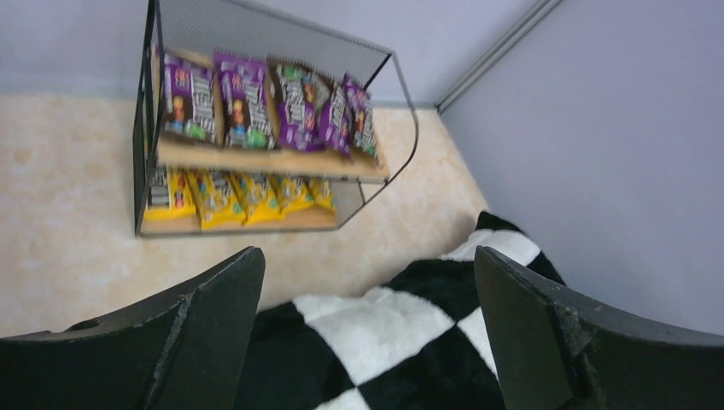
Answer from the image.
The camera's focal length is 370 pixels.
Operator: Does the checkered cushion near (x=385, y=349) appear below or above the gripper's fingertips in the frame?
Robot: Below.
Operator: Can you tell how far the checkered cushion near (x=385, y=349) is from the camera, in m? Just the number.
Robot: 0.406
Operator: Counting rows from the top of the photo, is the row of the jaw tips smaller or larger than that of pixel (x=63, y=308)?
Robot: Smaller.
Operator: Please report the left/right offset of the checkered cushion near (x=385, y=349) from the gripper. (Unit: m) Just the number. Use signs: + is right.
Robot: 0.019
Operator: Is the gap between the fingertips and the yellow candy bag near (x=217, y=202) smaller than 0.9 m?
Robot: Yes.
